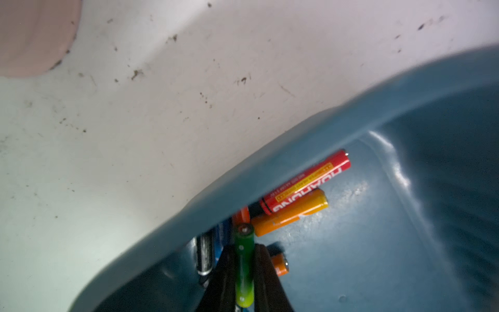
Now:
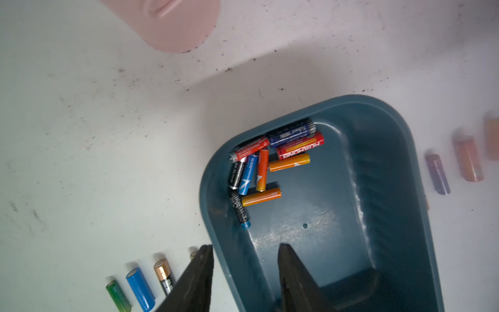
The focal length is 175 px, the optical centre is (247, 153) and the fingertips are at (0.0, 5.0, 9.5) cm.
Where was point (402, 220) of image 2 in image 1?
out of view
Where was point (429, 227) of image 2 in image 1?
out of view
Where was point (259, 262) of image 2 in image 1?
out of view
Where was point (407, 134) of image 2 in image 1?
out of view
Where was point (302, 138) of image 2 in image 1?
[305, 171]
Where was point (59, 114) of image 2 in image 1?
out of view
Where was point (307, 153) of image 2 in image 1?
[318, 191]
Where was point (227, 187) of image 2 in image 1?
[195, 273]
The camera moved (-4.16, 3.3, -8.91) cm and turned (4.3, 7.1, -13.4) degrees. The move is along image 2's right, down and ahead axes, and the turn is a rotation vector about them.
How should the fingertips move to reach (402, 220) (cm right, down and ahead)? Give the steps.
Same point in image 1: out of view, so can't triangulate
Depth by eye: about 15.8 cm
Right of the camera: about 14.1 cm
Down from the camera: about 5.6 cm
From the fingertips = (right, down, depth) - fingertips = (14.1, 5.6, 15.8) - (0.0, 5.0, 9.5) = (14.1, 0.6, 6.3) cm
Between the fingers? no
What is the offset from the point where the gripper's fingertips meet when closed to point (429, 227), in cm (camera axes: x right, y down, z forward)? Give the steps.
Same point in image 1: out of view, so can't triangulate
Depth by eye: about 14.3 cm
Right of the camera: about 15.0 cm
Down from the camera: about 5.6 cm
From the fingertips = (right, down, depth) - fingertips = (15.0, 5.6, 14.3) - (0.0, 5.0, 9.5) = (15.0, 0.6, 4.8) cm
Between the fingers? no
